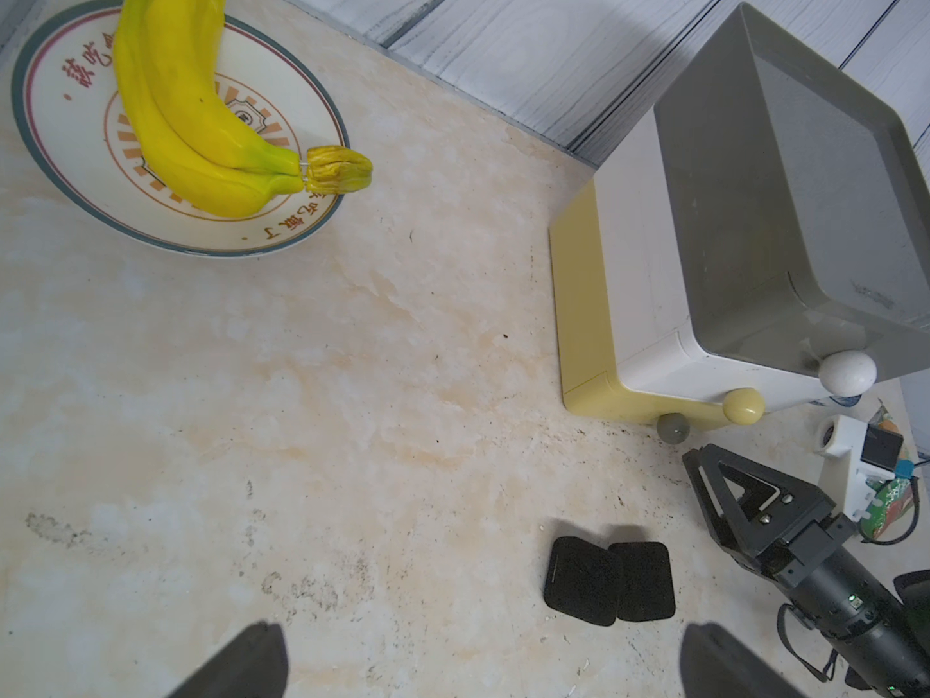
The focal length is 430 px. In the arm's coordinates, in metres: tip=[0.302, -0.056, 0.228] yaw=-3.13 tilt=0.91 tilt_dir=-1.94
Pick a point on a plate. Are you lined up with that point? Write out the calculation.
Plate: pixel (77, 131)
Going straight down, the gripper lands at: (326, 584)
Gap right in the picture: about -0.185 m
Gap up in the picture: about 0.255 m
Picture right, in the arm's axes = (cos(yaw), sin(yaw)) = (cos(-3.13), sin(-3.13)) = (-1.000, -0.012)
Picture up, in the arm's axes = (-sin(yaw), cos(yaw)) = (0.012, -1.000)
Move = gap right * picture right + gap up * picture up = -0.185 * (-1.000, -0.012) + 0.255 * (0.012, -1.000) = (0.188, -0.253) m
New position = tip + move = (0.302, -0.056) + (0.188, -0.253) = (0.490, -0.309) m
Length of the move = sqrt(0.188^2 + (-0.253)^2) = 0.315 m
Lined up (within 0.02 m)? 0.315 >= 0.02, so no
